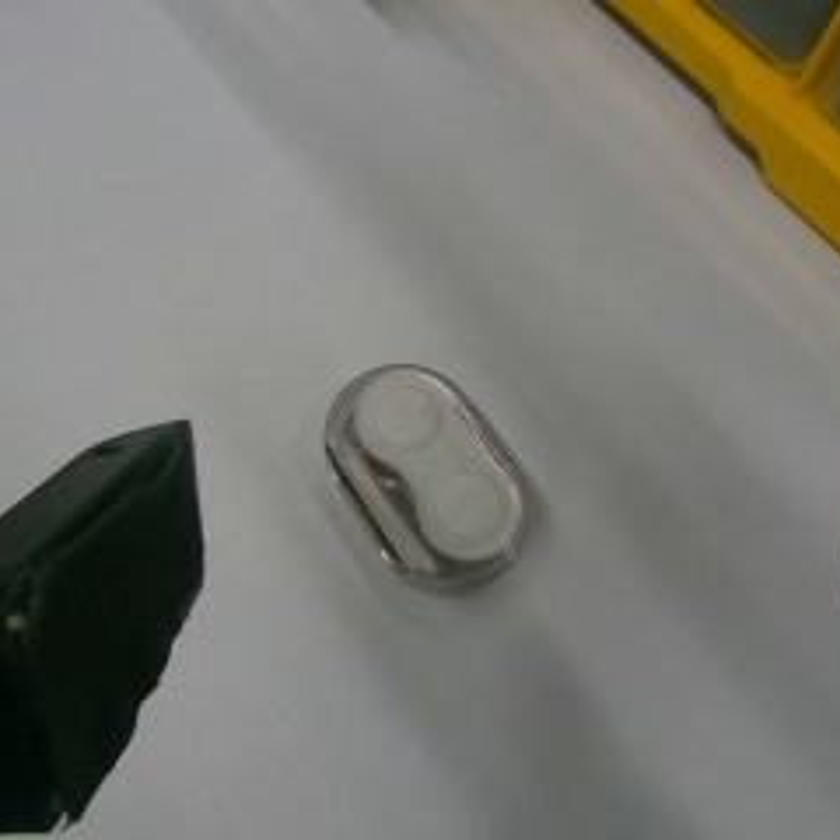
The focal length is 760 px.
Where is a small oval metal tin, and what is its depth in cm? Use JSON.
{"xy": [428, 474], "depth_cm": 19.8}
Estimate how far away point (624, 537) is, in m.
0.210
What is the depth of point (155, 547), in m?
0.079
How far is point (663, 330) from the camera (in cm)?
23.6
